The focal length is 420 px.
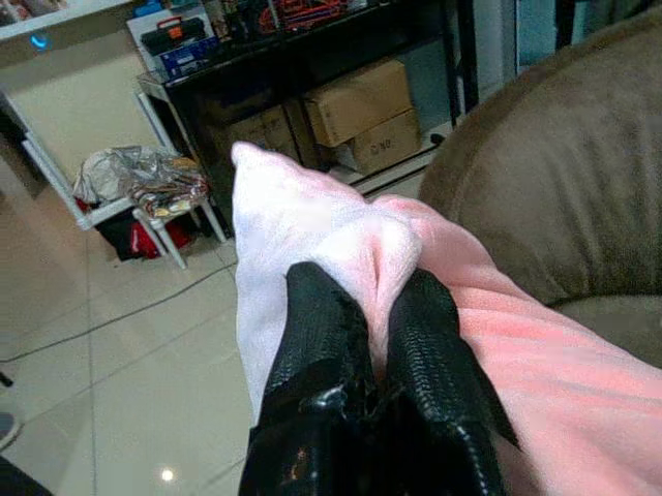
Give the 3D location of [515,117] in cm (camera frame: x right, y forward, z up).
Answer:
(23.9, 54.5, 16.7)

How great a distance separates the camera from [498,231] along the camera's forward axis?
549mm

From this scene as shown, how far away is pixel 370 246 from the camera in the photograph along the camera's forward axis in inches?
3.23

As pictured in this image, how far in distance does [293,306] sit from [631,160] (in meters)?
0.603

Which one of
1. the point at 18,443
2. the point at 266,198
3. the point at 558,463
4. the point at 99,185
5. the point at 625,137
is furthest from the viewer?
the point at 99,185

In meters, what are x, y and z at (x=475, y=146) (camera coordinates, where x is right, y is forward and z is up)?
(0.189, 0.554, 0.131)

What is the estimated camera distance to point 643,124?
51.4 cm

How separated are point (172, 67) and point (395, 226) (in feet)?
6.019

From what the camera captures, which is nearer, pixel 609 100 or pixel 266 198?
pixel 266 198

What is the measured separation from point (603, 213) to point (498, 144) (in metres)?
0.167

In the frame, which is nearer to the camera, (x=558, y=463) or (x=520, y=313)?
(x=558, y=463)

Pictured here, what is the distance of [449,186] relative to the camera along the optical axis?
0.559m

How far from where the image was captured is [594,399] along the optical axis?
80mm

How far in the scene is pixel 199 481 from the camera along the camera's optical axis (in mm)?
964

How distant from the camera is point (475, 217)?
547 mm

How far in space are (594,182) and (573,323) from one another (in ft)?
1.648

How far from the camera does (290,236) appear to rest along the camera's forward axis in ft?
0.402

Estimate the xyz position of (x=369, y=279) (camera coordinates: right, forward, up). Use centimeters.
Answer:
(0.7, 7.6, -0.6)

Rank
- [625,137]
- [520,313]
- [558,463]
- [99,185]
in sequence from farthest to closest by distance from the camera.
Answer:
1. [99,185]
2. [625,137]
3. [520,313]
4. [558,463]

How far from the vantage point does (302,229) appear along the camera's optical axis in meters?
0.114

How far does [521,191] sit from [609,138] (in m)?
0.123

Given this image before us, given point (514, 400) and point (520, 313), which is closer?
point (514, 400)

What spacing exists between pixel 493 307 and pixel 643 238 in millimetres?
568
